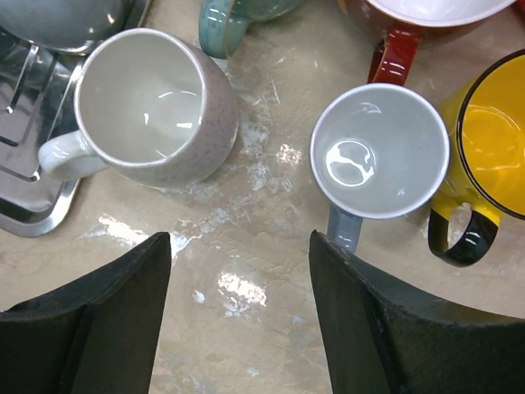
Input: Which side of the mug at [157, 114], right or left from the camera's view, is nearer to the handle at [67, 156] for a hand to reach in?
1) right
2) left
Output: 2
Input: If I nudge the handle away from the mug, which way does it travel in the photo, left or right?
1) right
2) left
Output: 2
